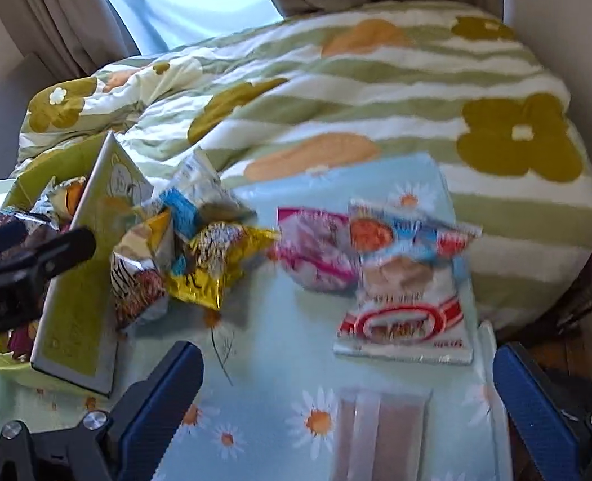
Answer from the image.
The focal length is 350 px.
Need to know the nearer one: the spot at (329, 81) or the green box at (69, 332).
the green box at (69, 332)
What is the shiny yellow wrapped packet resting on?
A light blue daisy-patterned surface
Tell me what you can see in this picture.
Several colourful wrapped packets lie on a light blue daisy-patterned surface, with a green box of more packets on the left and a bed with striped, flowered bedding behind.
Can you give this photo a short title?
Snack packets beside a bed
Give me the direct distance from the spot at (334, 405) to the green box at (69, 332).
25.2 cm
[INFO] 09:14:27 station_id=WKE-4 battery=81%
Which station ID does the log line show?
The log line shows station ID WKE-4.
please estimate depth for the spot at (581, 156)
46.1 cm
In this image, which is closer: the spot at (217, 360) or the spot at (277, 431)?
the spot at (277, 431)
